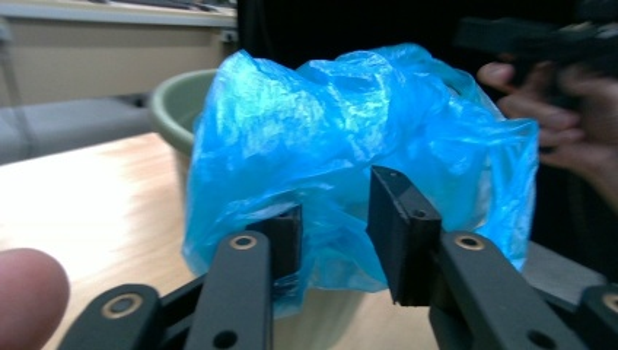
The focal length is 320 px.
(1) Estimate how far from the lens the spot at <515, 220> is.
(A) 981 millimeters (B) 135 millimeters (C) 507 millimeters (D) 262 millimeters
Solution: B
(2) In terms of depth, which comes first from the camera: the bag at <350, 131> or the spot at <123, 241>?
(A) the spot at <123, 241> (B) the bag at <350, 131>
Solution: B
(3) From where this photo was taken, how far away is the spot at <432, 158>?
(A) 263 millimeters (B) 520 millimeters (C) 133 millimeters
Solution: C
(4) The spot at <242, 166> — depth?
(A) 25 millimeters (B) 49 millimeters (C) 99 millimeters (D) 198 millimeters
Solution: C
(5) The spot at <123, 241> and the spot at <29, 51>: distance?
(A) 2793 millimeters (B) 1382 millimeters
Solution: B
